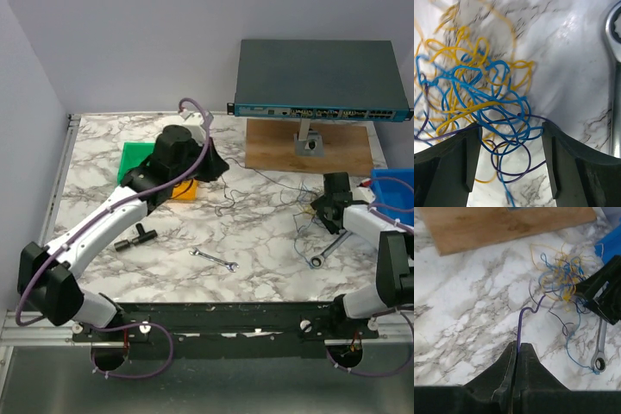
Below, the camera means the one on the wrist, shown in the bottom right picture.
**Is the separation between point 492,223 and the camera under 100 cm? Yes or no?**
Yes

**Depth reading at point 419,341? Answer in cm. A rough figure will do. Digits only.**
37

**What distance separates point 587,276 from the camera? Answer in cm. A rough figure will do. Digits only.**
56

**Tell me which of point 433,388 and point 537,342 is more distant from the lens.**
point 537,342

**Tell me the distance between point 537,342 and point 486,294. Answer in cm. A rough figure will do. Digits only.**
13

**What's the z-distance of point 461,276 from the camera? Answer in cm. A rough figure will do. Digits only.**
43

